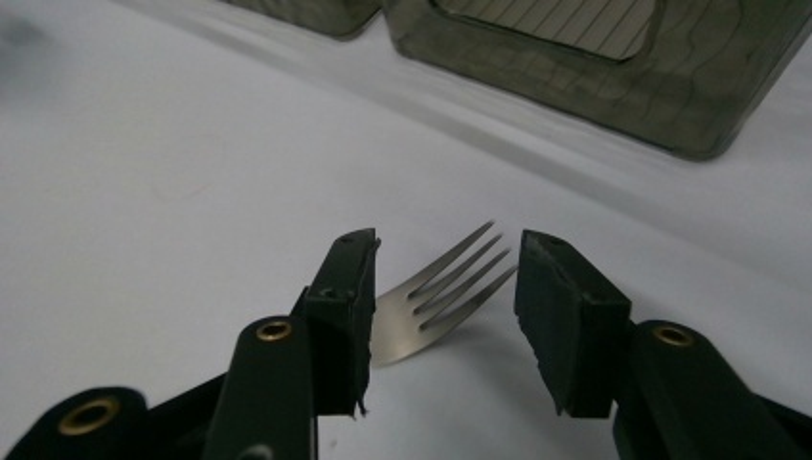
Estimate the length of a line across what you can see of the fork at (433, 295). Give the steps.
Real size ≈ 2.3 cm
Edge pixels: (418, 272), (455, 326)
Size in the image = √((455 - 418)² + (326 - 272)²) = 65 px
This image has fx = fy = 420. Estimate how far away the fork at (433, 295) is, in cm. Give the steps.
Depth = focal length · real size / size in the image = 420 · 2.3 / 65 = 14.9 cm
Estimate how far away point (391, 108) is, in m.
0.187
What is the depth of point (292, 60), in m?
0.219
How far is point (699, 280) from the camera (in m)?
0.122
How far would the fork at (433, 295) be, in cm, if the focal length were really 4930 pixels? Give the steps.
Depth = focal length · real size / size in the image = 4930 · 2.3 / 65 = 174.4 cm
